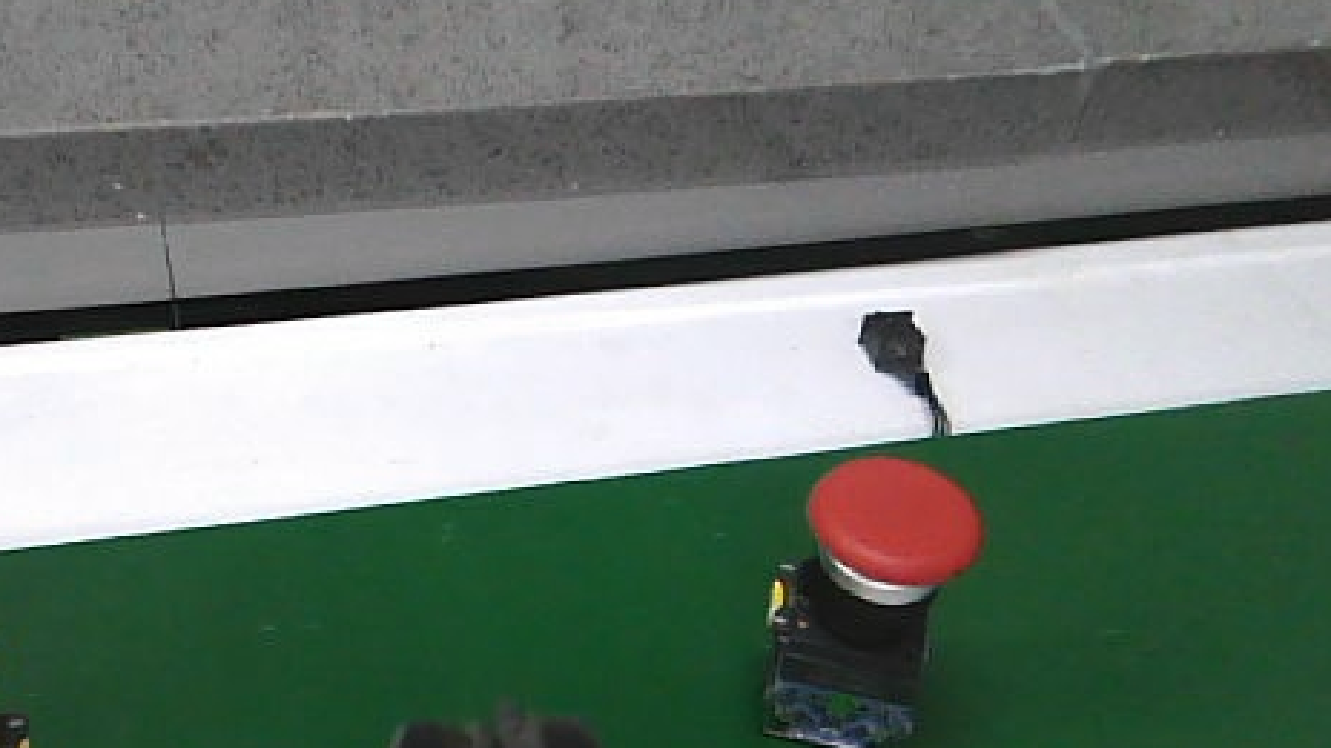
Test: the red button width greater than 0.7 in? Reply YES or NO. YES
How far is the red button from where the picture was taken? Tell me briefly. The depth of the red button is 13.0 in.
